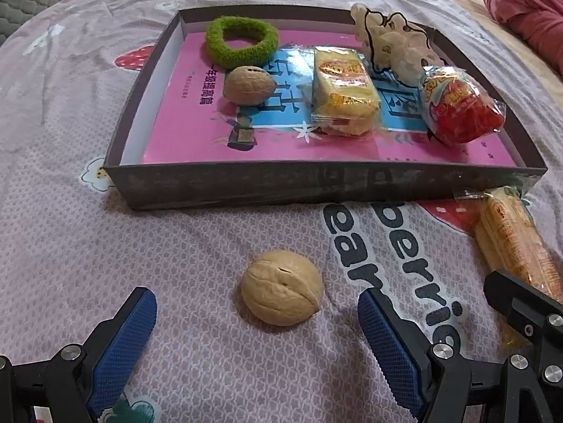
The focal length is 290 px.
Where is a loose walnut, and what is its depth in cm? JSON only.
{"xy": [282, 294], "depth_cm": 11.2}
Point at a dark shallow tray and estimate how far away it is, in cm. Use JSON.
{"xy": [313, 181], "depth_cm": 14.7}
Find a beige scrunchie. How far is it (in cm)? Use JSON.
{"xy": [393, 37], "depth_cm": 19.2}
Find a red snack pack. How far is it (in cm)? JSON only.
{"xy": [460, 109], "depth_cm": 15.3}
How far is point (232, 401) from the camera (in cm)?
10.1
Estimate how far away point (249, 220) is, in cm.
15.6
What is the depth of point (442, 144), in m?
0.186
